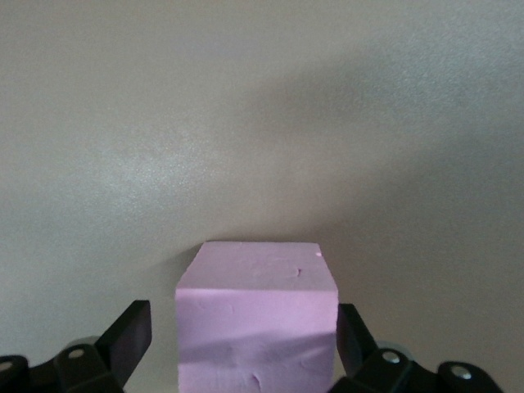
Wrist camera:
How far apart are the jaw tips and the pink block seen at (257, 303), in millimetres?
46
